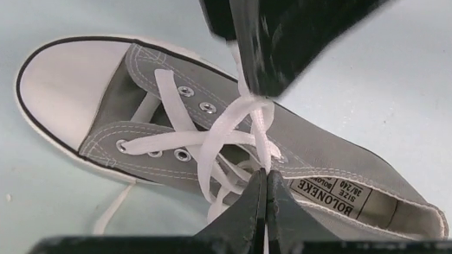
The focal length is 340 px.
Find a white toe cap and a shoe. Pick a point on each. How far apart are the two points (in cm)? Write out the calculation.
White toe cap: at (64, 81), depth ≈ 18.9 cm
Shoe: at (108, 98), depth ≈ 19.0 cm
Gap in the image plane ≈ 2.7 cm
Depth gap = 19.0 - 18.9 = 0.1 cm
Straight-line distance = √(gap in the image plane² + depth gap²) = √(2.7² + 0.1²) = 2.7 cm
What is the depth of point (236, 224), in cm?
8.9
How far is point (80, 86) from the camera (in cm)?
18.9
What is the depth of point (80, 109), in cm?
18.8
